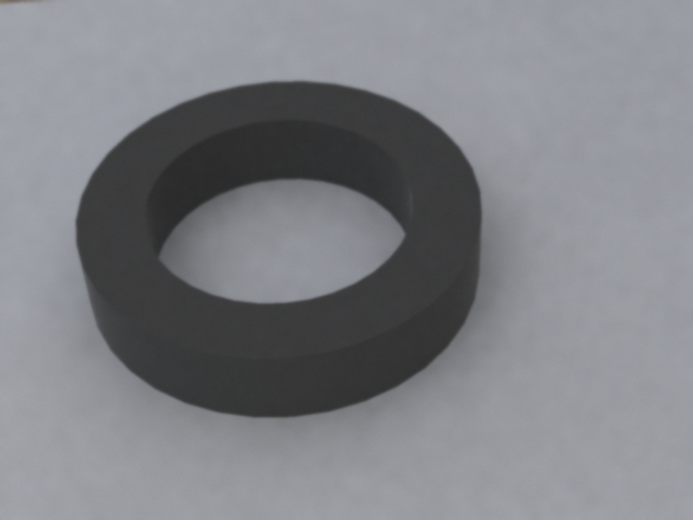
is the camera less than 30 centimetres away from pixel (467, 172)
No
What's the z-distance of pixel (140, 274) from the camera? A rough figure will do. Don't use digits.
Thirty-seven centimetres
camera to pixel (216, 218) distance pls
A rough figure will do. Don't use digits.
Forty-two centimetres
Depth estimate for pixel (84, 515), please. A rough figure will do. Don't use digits.
Thirty-five centimetres
